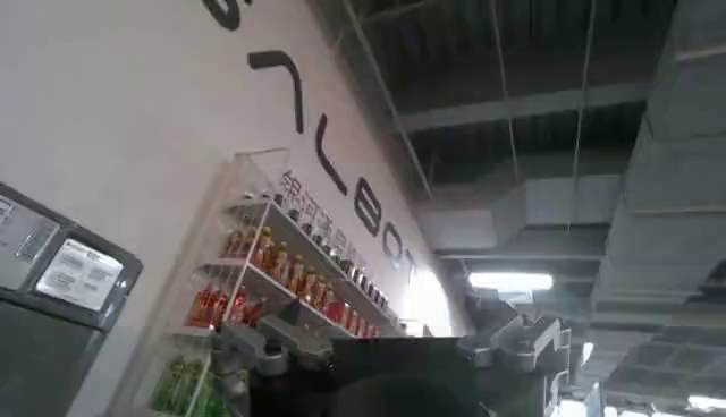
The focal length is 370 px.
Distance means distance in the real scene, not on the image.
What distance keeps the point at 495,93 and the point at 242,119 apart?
2146 mm

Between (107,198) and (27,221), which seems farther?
(107,198)

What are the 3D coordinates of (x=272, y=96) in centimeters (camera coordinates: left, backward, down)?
(56.7, -225.1, -71.3)

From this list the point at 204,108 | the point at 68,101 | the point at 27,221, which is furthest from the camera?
the point at 204,108

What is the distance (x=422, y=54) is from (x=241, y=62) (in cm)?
205.6

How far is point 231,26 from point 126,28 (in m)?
0.622

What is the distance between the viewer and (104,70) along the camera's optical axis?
1.377 m

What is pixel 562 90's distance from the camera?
2824mm

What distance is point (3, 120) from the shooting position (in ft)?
3.638

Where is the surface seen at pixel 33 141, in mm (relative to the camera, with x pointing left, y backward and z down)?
(1064, -1169, -233)

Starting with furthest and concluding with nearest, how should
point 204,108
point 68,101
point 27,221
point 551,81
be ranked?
point 551,81, point 204,108, point 68,101, point 27,221

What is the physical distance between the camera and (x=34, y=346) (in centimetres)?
50.7

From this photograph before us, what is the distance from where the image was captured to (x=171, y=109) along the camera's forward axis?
1.624 metres

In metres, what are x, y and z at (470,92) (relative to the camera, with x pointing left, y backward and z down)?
(-0.922, -3.257, -1.072)

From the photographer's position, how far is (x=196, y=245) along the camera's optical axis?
5.492 feet

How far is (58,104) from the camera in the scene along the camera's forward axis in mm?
1236

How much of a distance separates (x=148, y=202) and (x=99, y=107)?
39.1cm

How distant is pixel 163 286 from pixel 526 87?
292.7 cm

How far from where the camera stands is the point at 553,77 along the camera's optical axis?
9.566 ft

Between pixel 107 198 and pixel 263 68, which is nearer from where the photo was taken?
pixel 107 198

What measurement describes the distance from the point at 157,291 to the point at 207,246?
0.283 metres

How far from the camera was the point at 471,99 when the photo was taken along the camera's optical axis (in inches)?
126.67

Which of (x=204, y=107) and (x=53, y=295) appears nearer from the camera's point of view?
(x=53, y=295)
